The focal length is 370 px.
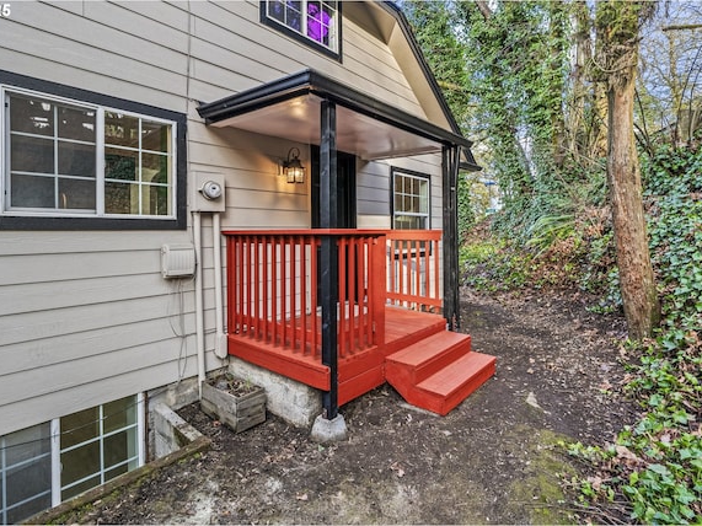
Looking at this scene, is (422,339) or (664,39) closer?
(422,339)

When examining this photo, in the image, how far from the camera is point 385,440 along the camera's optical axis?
2778mm

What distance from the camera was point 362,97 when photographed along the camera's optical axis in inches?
122

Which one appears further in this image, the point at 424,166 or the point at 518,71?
the point at 518,71

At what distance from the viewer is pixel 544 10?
7.71 m

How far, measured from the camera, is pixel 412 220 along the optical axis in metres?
6.67

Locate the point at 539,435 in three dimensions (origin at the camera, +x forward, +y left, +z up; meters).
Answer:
(2.82, -1.44, -1.32)

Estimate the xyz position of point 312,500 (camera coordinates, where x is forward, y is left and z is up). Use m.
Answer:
(2.20, 0.23, -1.43)

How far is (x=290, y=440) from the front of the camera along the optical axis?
2824 millimetres

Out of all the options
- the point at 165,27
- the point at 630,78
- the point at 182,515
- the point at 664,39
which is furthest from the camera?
the point at 664,39

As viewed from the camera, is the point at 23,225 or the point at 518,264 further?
the point at 518,264

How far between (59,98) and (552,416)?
180 inches

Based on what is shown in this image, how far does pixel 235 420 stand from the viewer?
2949 mm

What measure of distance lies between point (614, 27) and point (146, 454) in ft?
21.0

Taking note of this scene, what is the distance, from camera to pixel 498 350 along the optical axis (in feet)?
15.3

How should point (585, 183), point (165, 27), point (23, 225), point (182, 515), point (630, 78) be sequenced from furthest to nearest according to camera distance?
point (585, 183)
point (630, 78)
point (165, 27)
point (23, 225)
point (182, 515)

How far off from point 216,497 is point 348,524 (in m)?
0.83

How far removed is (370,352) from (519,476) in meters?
1.39

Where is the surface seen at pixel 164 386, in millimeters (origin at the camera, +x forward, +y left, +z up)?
(3255, 1671, -1105)

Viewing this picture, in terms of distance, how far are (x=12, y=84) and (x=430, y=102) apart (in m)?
5.59

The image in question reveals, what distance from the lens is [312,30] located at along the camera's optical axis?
4746 mm

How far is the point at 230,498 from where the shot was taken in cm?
223

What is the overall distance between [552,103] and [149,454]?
969 centimetres
